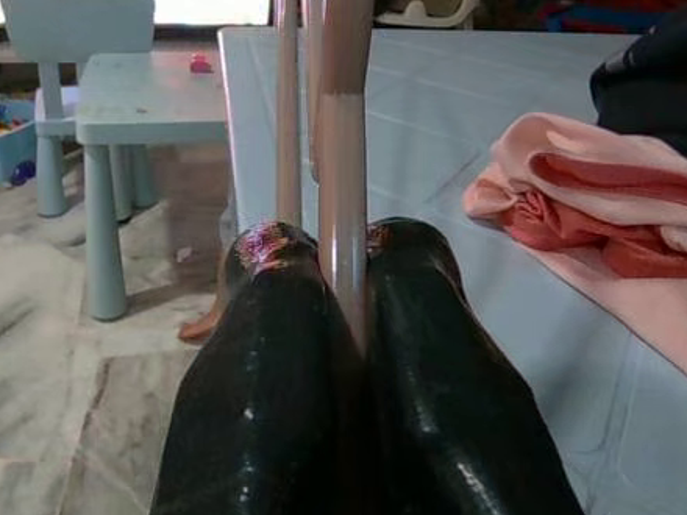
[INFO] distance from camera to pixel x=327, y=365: 2.6 inches
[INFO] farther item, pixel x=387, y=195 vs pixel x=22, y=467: pixel x=22, y=467
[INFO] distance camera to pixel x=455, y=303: 2.9 inches
